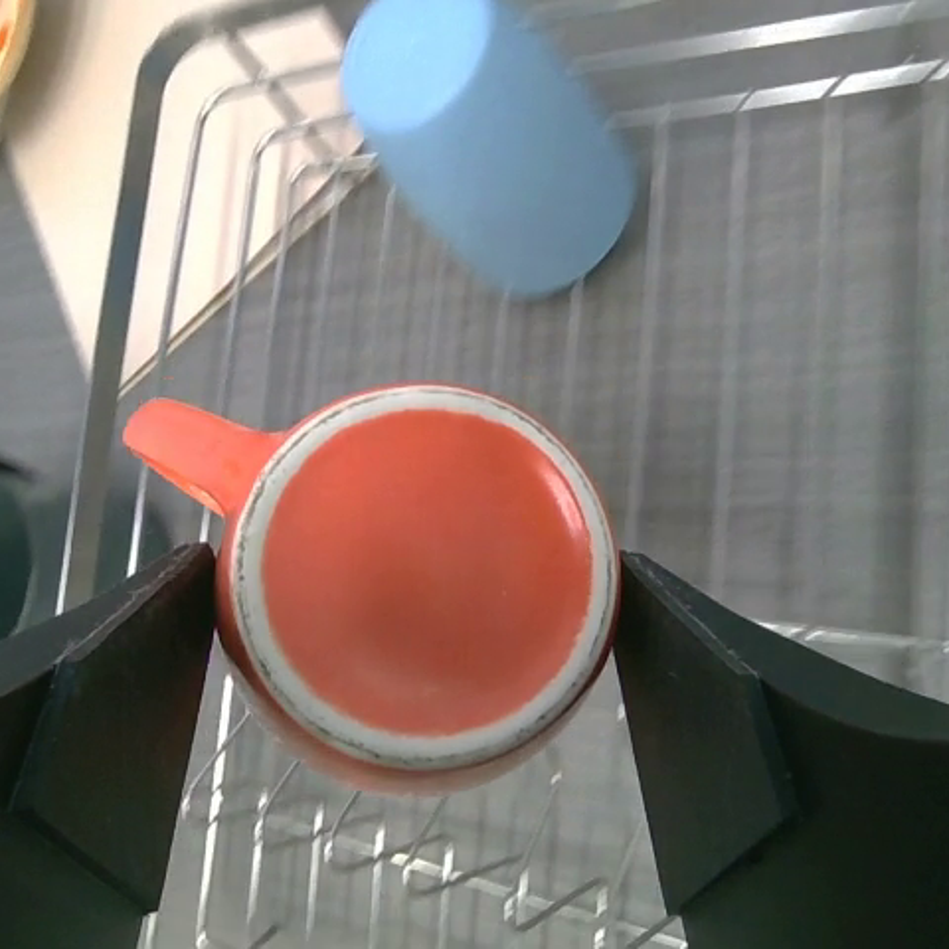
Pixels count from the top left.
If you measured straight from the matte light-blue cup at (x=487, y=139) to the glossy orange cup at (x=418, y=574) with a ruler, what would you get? 6.2 inches
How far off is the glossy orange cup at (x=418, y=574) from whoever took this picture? 4.5 inches
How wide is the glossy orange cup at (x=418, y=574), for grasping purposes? 2.4 inches
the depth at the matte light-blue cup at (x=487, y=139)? 8.9 inches
